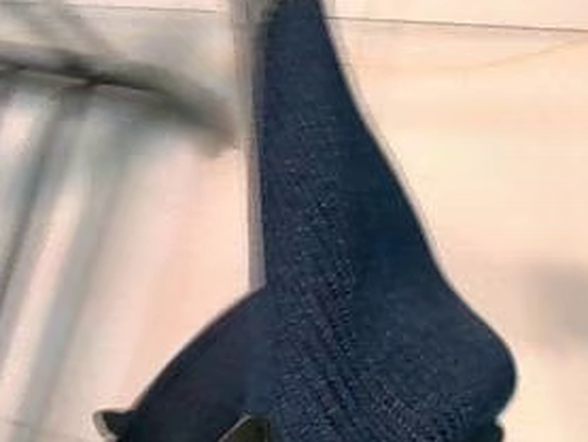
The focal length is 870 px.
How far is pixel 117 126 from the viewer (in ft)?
3.379

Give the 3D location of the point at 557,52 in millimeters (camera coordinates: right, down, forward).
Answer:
(274, -174, 952)

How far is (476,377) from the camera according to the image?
7.8cm

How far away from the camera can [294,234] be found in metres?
0.088

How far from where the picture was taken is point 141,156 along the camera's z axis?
100.6 cm

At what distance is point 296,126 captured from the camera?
0.312ft

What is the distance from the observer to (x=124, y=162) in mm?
1010

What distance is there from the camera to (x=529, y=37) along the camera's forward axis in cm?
96.5

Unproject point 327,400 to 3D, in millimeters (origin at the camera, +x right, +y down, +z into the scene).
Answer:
(3, 16, 75)

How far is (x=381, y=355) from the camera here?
0.077 m

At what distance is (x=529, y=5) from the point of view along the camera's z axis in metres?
0.978

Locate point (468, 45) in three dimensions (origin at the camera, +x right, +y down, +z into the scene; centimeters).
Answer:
(18.7, -18.7, 97.9)
